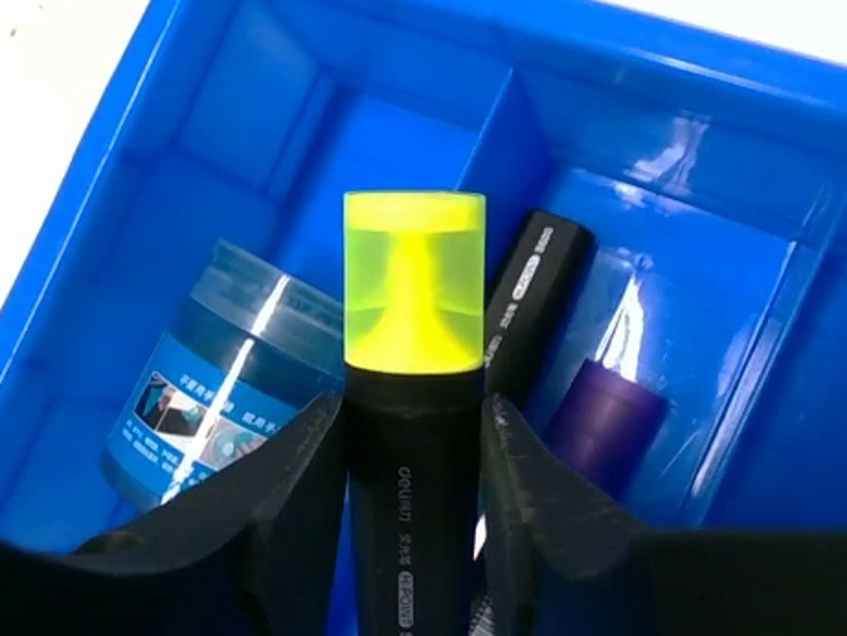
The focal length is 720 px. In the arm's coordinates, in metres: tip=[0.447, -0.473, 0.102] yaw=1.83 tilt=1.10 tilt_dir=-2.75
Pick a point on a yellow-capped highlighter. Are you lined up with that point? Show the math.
Yellow-capped highlighter: pixel (414, 245)
Spot straight below the gripper: (414, 411)
Gap right in the picture ≈ 0.010 m
Gap up in the picture ≈ 0.024 m
Picture right, in the arm's axes = (cos(yaw), sin(yaw)) = (cos(1.83), sin(1.83)) = (-0.256, 0.967)
Picture up, in the arm's axes = (-sin(yaw), cos(yaw)) = (-0.967, -0.256)
Move = gap right × picture right + gap up × picture up = 0.010 × (-0.256, 0.967) + 0.024 × (-0.967, -0.256) = (-0.026, 0.004) m
Target = tip + move = (0.447, -0.473) + (-0.026, 0.004) = (0.421, -0.469) m
Distance to move = √((-0.026)² + 0.004²) = 0.026 m
Lined up (within 0.02 m)? 0.026 ≥ 0.02, so no
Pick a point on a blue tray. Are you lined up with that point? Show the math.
Blue tray: pixel (818, 263)
Spot straight below the gripper: (414, 411)
Gap right in the picture ≈ 0.095 m
Gap up in the picture ≈ 0.044 m
Picture right, in the arm's axes = (cos(yaw), sin(yaw)) = (cos(1.83), sin(1.83)) = (-0.256, 0.967)
Picture up, in the arm's axes = (-sin(yaw), cos(yaw)) = (-0.967, -0.256)
Move = gap right × picture right + gap up × picture up = 0.095 × (-0.256, 0.967) + 0.044 × (-0.967, -0.256) = (-0.067, 0.081) m
Target = tip + move = (0.447, -0.473) + (-0.067, 0.081) = (0.380, -0.392) m
Distance to move = √((-0.067)² + 0.081²) = 0.105 m
Lined up (within 0.02 m)? 0.105 ≥ 0.02, so no
